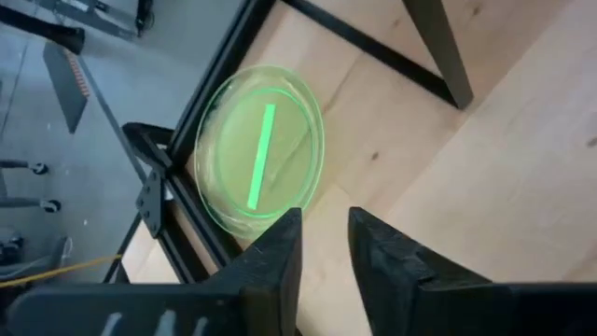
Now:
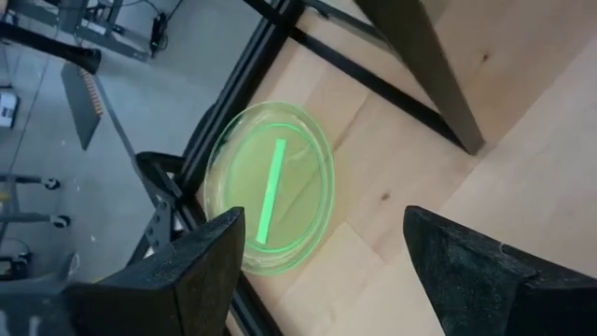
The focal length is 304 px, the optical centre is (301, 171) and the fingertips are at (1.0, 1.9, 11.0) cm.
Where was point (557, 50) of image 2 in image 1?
out of view
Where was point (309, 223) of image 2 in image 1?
[299, 187]
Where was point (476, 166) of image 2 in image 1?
[464, 122]
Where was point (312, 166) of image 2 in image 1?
[302, 130]
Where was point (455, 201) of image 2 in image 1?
[442, 157]
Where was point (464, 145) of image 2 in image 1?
[455, 100]
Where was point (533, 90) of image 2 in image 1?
[523, 41]
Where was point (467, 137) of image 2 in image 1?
[458, 92]
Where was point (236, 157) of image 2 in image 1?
[226, 122]
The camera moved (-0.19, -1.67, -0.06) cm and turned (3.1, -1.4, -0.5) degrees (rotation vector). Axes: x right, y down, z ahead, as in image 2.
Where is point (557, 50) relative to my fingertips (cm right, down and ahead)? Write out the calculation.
Same point in image 1: out of view, so can't triangulate
Depth by eye ≈ 16.6 cm
Right of the camera ≈ 14.2 cm
Down from the camera ≈ -6.7 cm
From the fingertips = (right, down, depth) − fingertips = (14.2, -6.7, 16.6) − (1.0, 1.9, 11.0) = (13.2, -8.6, 5.6) cm
Would the fingertips close on that exact spot? no
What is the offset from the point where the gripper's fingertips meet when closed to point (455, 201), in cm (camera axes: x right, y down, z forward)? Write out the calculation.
Same point in image 1: (442, 157)
Lens distortion: small
Without the rotation = (442, 157) rotated by (-3.1, 1.4, 0.5) degrees = (451, 175)
Disparity in y = 175 − 201 = -26 px
Pixels from centre = 175 − 171 = 4 px
Depth = (focal length × move down − pixels from centre × move ahead) / disparity = (304 × (-1.67) − 4 × (-0.06)) / (-26) = (-507.68 − (-0.24)) / (-26) = -507.44 / (-26) = 19.5 cm
Right of the camera = (x − centre x) × depth / focal length = (455 − 301) × 19.5 / 304 = 9.9 cm
Down from the camera = (y − centre y) × depth / focal length = (201 − 171) × 19.5 / 304 = 1.9 cm
From the fingertips = (right, down, depth) − fingertips = (9.9, 1.9, 19.5) − (1.0, 1.9, 11.0) = (8.9, 0.0, 8.5) cm
Would the fingertips close on that exact spot? no
